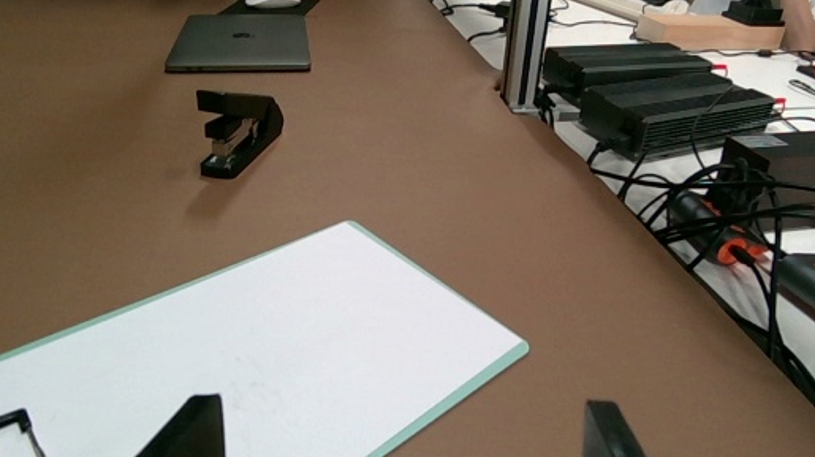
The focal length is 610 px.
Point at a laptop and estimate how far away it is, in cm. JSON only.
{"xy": [216, 41], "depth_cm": 100.8}
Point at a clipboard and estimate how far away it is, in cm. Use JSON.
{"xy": [325, 337], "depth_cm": 43.5}
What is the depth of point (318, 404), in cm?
38.2
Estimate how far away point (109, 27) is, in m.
1.08
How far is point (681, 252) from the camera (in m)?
0.58
